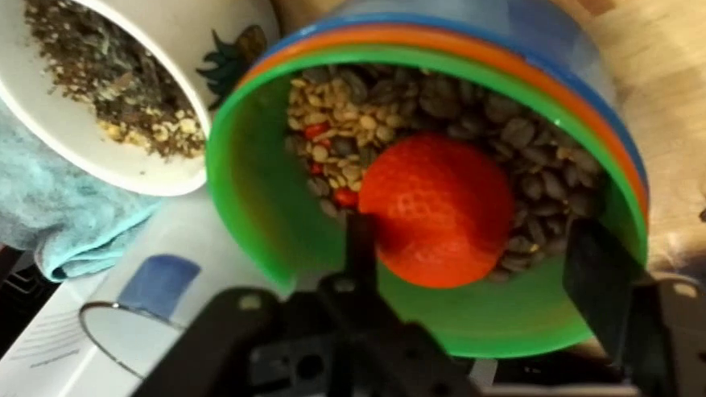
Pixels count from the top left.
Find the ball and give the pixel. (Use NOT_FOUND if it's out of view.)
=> column 439, row 210
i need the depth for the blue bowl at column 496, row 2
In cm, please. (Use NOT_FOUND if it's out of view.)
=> 13.9
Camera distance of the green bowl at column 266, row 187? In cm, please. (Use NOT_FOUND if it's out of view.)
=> 18.8
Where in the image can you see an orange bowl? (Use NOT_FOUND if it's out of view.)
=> column 407, row 35
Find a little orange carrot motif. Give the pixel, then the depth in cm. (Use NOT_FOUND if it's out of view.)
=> NOT_FOUND
